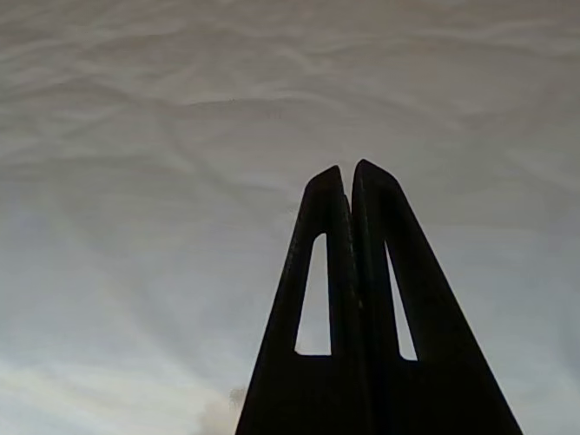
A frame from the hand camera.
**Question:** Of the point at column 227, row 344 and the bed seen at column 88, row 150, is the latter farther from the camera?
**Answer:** Yes.

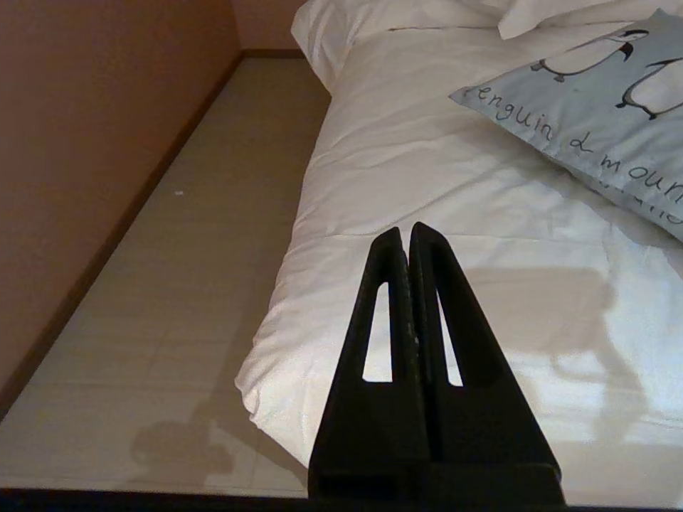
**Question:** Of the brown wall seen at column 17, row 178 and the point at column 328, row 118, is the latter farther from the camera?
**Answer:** No.

